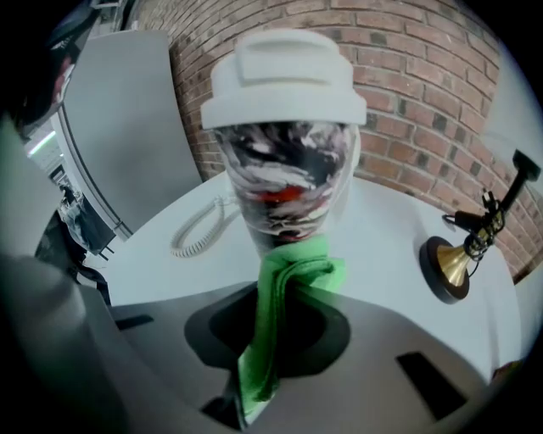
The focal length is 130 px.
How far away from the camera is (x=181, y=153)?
553mm

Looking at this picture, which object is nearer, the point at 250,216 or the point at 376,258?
the point at 250,216

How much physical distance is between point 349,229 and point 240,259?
0.630ft

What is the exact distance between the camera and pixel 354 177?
1.144 feet

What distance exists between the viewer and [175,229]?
0.235m

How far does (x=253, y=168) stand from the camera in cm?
5.2

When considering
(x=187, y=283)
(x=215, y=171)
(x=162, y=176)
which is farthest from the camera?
(x=215, y=171)

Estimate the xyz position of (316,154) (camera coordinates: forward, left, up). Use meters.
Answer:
(0.046, -0.017, 0.024)

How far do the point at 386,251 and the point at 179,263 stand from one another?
0.342 meters

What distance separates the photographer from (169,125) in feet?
1.446

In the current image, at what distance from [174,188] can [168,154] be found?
18.2cm

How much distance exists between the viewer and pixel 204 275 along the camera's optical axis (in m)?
0.162

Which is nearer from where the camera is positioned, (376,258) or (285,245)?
(285,245)

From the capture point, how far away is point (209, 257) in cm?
18.5

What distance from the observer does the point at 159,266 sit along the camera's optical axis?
172 mm

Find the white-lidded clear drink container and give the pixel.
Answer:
(284, 169)

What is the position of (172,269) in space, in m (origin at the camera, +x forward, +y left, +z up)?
(0.169, 0.162, -0.085)

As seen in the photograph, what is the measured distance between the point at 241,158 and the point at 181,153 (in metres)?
0.756
